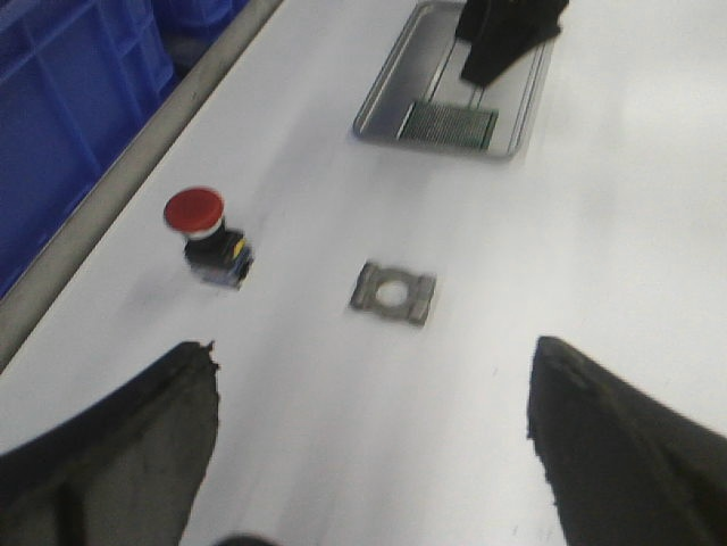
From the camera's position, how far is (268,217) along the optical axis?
45.0 cm

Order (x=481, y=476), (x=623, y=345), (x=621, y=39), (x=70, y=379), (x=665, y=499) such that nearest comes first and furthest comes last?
1. (x=665, y=499)
2. (x=481, y=476)
3. (x=623, y=345)
4. (x=70, y=379)
5. (x=621, y=39)

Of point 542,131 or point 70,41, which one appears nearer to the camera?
point 70,41

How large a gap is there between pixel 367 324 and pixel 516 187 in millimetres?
168

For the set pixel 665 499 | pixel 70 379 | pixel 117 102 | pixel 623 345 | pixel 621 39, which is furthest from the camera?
pixel 621 39

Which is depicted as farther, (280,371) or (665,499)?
(280,371)

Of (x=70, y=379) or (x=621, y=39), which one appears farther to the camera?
(x=621, y=39)

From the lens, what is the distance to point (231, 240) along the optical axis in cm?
38.7

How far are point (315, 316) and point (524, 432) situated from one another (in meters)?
0.154

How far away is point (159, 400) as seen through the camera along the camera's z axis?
0.086 meters

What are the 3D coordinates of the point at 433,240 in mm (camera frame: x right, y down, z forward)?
(52, -5, 420)

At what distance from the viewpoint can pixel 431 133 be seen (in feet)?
1.603

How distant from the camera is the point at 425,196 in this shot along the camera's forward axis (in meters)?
0.448

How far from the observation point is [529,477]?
31.3cm

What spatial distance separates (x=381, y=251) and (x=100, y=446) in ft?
1.146

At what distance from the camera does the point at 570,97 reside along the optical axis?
50.3cm

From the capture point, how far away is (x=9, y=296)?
1.262 feet

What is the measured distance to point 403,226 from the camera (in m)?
0.431

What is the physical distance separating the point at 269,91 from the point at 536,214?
28.7 centimetres

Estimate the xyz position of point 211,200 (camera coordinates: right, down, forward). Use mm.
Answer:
(-100, -31, 364)

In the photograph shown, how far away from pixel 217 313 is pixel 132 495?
328 mm

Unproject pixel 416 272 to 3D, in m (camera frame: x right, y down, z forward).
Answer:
(0.038, 0.018, 0.404)

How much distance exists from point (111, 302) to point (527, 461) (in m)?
0.306
